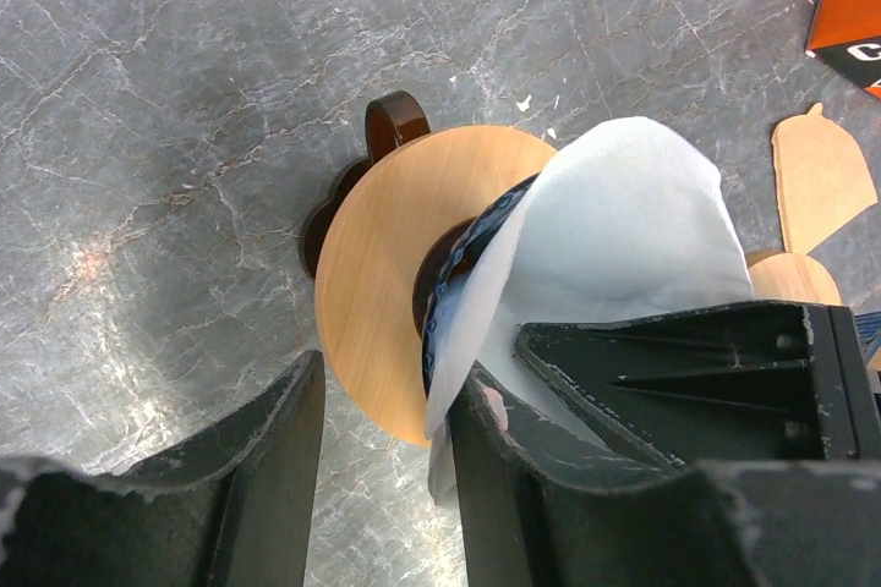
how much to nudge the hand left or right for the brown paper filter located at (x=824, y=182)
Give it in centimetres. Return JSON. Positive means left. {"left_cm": -34.4}
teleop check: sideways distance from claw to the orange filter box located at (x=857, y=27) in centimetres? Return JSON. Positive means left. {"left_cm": -31.1}
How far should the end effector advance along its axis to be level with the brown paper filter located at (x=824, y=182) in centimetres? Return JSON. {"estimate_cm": 24.7}
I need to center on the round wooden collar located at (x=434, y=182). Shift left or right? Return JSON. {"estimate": "right"}
